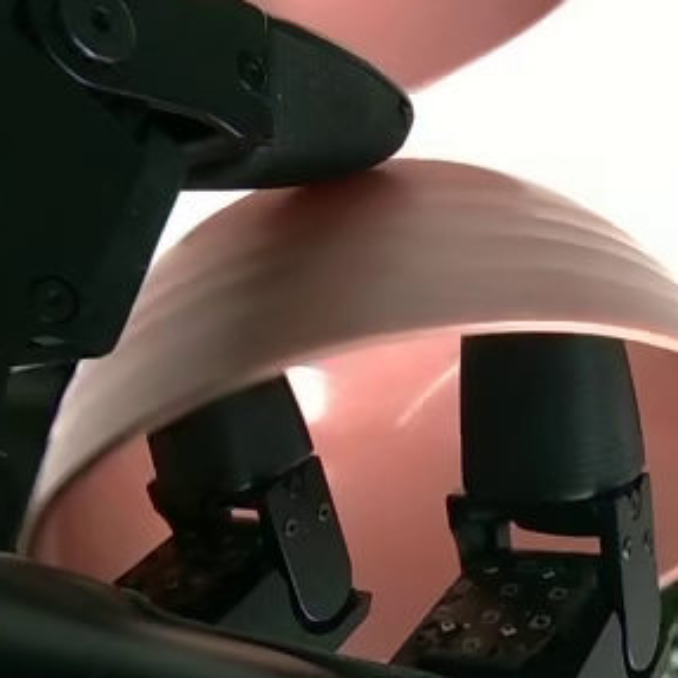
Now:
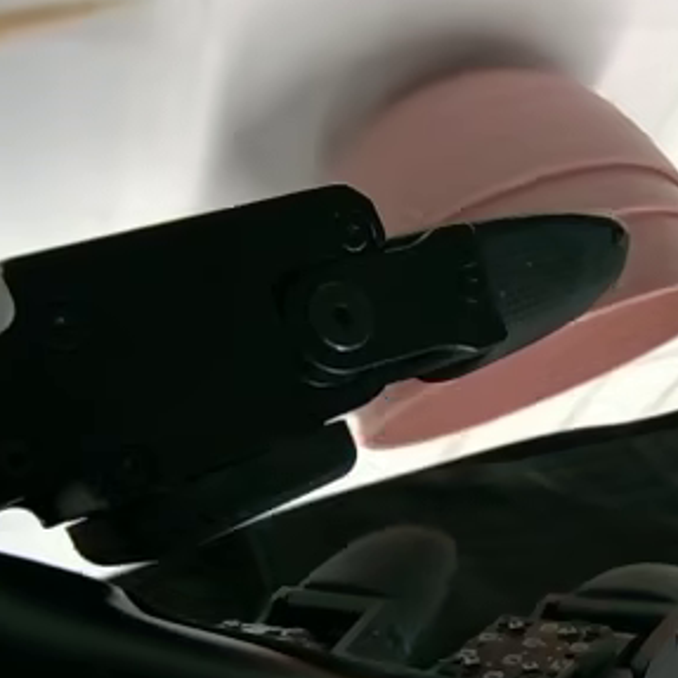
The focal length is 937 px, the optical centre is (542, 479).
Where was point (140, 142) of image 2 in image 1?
out of view
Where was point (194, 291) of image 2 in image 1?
moved
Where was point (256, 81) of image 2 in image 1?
out of view
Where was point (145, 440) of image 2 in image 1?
on the gripper
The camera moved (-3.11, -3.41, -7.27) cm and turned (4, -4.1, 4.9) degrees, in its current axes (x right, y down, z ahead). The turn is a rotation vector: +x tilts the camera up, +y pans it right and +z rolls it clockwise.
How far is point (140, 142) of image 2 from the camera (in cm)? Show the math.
Match in image 1: out of view, so can't triangulate
Depth ≈ 23.3 cm
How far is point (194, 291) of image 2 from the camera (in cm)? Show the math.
Match in image 1: it moved, so can't triangulate
Depth ≈ 8.8 cm
